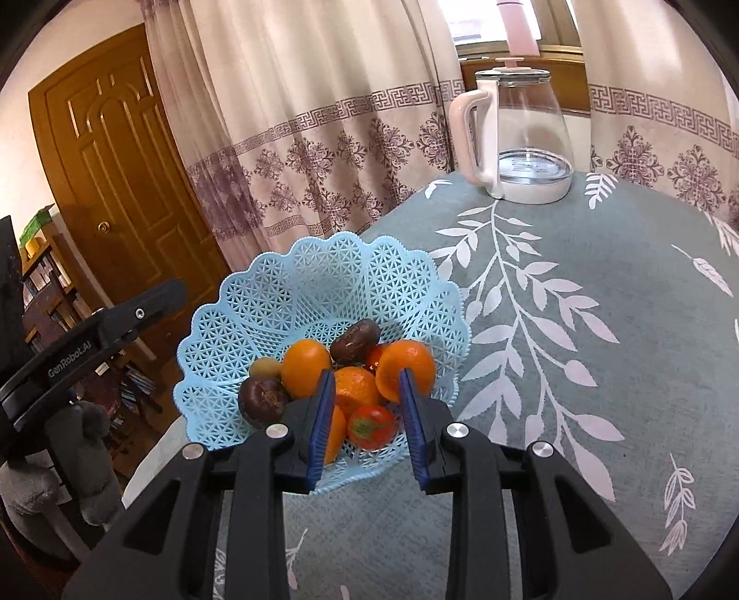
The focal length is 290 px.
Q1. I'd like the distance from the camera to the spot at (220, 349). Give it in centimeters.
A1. About 22.0 centimeters.

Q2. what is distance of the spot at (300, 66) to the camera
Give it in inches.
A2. About 21.0 inches.

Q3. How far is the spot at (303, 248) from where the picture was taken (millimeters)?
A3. About 263 millimeters.

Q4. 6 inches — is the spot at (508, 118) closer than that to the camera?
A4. No.

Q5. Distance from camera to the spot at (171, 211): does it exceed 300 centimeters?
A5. No.

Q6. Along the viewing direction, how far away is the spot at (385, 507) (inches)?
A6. About 5.4 inches.

